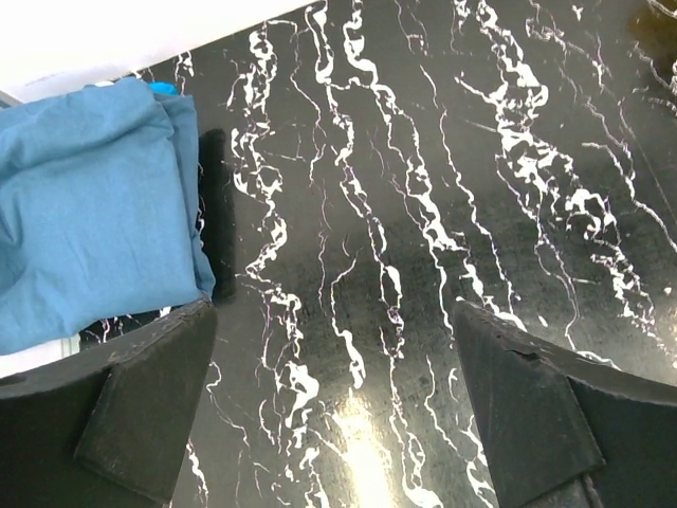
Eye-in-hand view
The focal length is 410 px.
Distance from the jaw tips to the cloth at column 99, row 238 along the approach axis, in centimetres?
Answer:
Around 18.5 cm
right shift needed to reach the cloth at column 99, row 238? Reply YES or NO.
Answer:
NO
